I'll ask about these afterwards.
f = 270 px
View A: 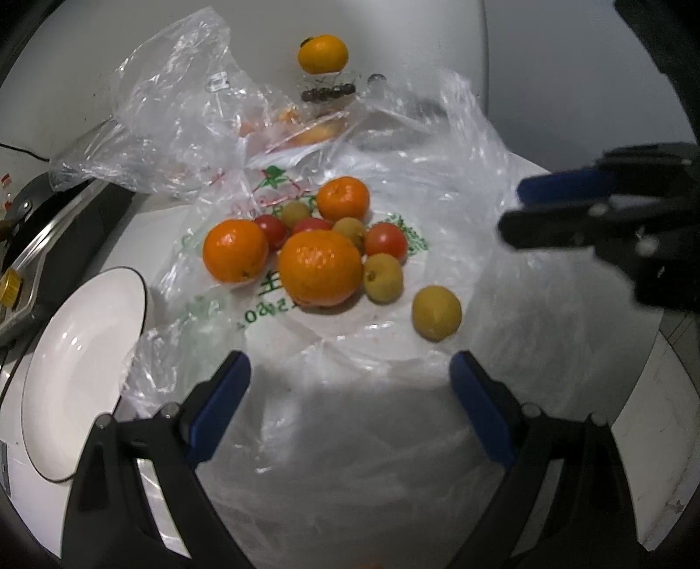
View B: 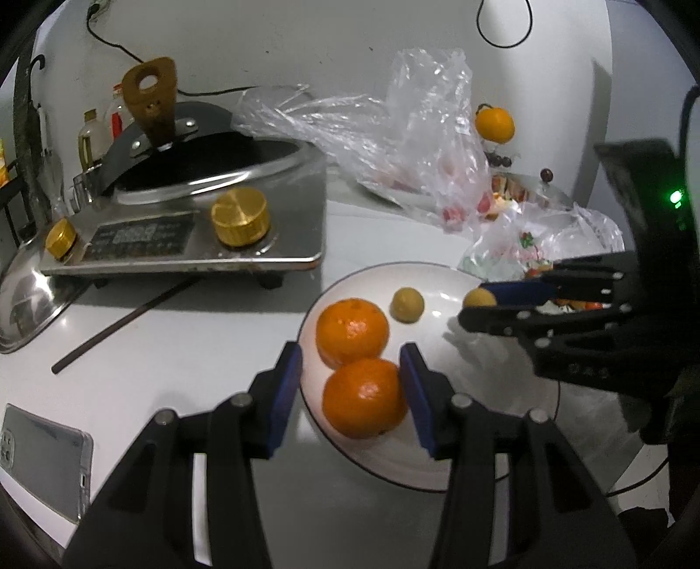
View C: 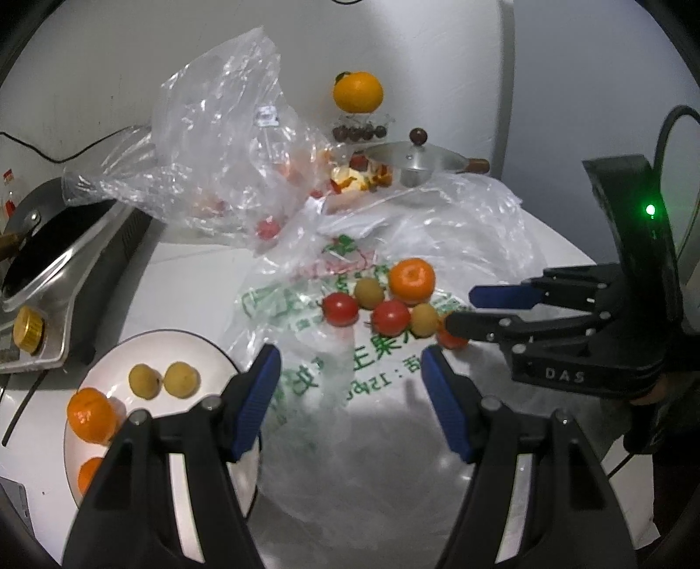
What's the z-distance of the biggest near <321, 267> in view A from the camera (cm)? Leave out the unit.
12.8
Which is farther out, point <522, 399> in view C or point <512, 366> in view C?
point <522, 399> in view C
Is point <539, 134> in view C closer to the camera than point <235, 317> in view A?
no
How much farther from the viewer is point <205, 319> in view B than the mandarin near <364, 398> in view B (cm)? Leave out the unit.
10.2
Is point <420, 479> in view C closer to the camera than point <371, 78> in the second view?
yes
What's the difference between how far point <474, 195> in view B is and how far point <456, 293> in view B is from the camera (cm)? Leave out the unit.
13.3
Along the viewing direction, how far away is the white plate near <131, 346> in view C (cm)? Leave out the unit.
16.0
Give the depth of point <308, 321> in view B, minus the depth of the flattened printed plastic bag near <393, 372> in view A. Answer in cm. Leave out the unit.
4.7
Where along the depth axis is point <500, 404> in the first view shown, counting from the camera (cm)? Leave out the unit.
7.0
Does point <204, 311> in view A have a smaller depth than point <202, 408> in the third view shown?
no
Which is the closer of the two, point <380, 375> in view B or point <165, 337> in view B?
point <380, 375> in view B
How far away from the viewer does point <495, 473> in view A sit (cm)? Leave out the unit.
7.7
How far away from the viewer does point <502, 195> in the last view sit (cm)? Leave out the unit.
22.5
